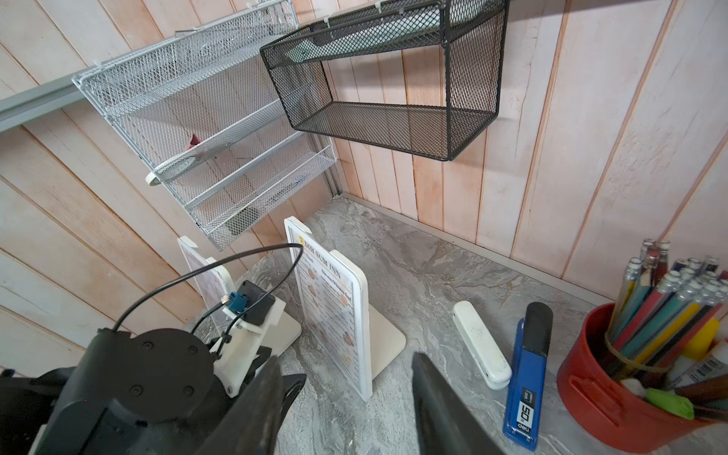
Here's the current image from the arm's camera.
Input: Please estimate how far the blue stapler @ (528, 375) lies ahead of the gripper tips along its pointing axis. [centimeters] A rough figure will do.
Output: 13 centimeters
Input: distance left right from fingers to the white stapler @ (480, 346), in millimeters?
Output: right 172 millimeters
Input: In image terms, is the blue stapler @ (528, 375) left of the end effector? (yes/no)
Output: no
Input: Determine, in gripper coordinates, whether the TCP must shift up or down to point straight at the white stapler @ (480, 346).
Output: down
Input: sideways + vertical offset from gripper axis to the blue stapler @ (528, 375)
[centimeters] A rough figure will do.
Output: right 21 centimeters, down 19 centimeters
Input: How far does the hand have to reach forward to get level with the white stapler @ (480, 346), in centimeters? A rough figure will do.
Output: 17 centimeters
